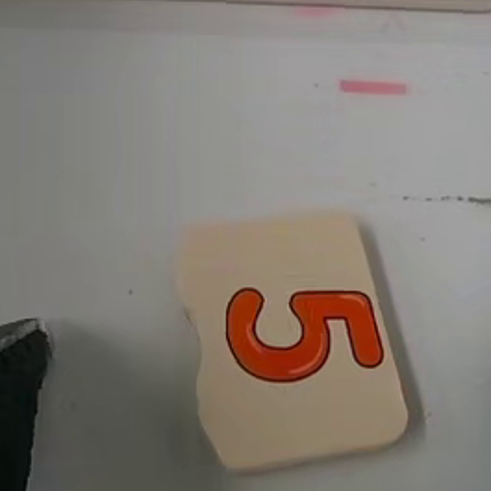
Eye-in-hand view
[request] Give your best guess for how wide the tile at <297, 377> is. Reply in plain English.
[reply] A grasp on the tile at <297, 377> requires a jaw opening of about 27 millimeters.
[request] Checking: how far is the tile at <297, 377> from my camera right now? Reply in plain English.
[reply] The estimated depth of the tile at <297, 377> from the camera is 101 millimeters.
